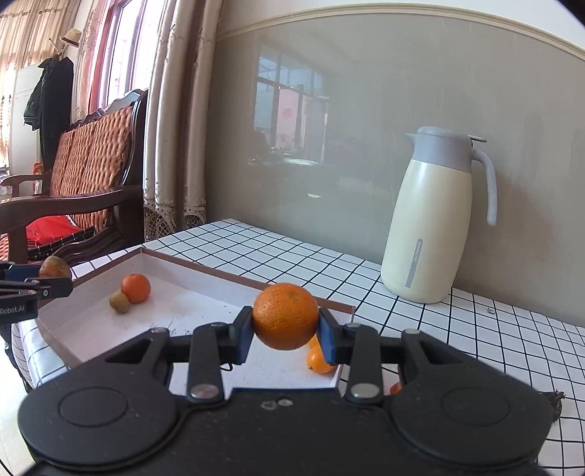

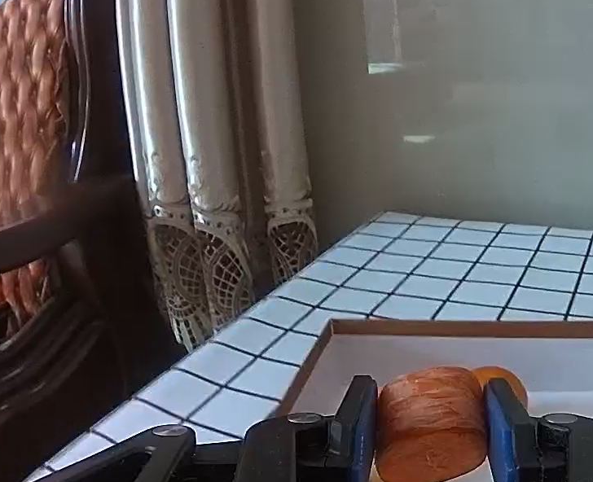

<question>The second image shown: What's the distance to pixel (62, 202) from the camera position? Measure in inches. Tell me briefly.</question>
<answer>Close to 26.7 inches.</answer>
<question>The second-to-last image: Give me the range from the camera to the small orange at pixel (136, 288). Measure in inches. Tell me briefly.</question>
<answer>Depth: 12.6 inches.</answer>
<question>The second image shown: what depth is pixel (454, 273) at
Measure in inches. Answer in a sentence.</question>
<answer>It's about 20.0 inches away.</answer>
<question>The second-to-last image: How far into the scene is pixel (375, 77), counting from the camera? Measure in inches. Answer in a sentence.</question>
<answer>It's roughly 17.8 inches from the lens.</answer>
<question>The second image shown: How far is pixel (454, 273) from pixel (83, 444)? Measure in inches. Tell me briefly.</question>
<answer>Just about 13.0 inches.</answer>
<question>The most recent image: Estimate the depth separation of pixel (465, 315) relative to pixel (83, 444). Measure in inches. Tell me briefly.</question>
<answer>Roughly 3.7 inches.</answer>
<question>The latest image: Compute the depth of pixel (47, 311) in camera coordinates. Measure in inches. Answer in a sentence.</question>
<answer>It's 29.2 inches away.</answer>
